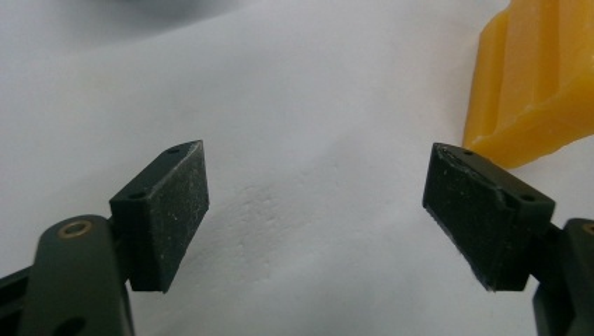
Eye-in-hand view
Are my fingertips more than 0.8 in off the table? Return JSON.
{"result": true}
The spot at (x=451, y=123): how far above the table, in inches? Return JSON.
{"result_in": 0.0}
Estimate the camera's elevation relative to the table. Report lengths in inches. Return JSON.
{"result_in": 5.1}
